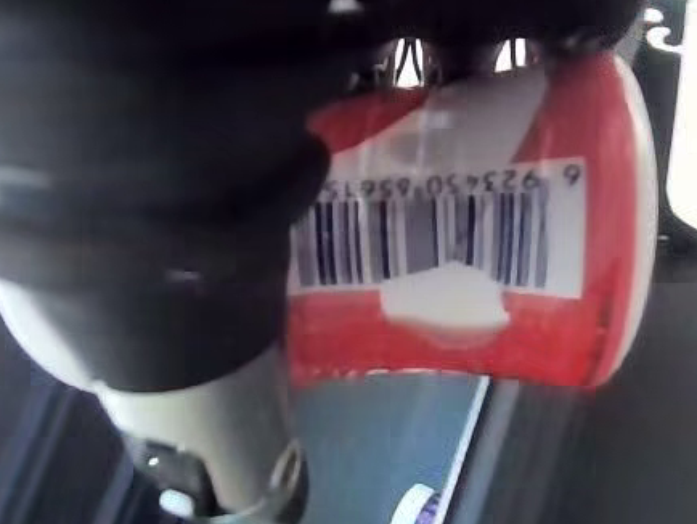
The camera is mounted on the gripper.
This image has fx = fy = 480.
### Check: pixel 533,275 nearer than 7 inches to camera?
Yes.

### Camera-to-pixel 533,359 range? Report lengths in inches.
3.5

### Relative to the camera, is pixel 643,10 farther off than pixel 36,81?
Yes.

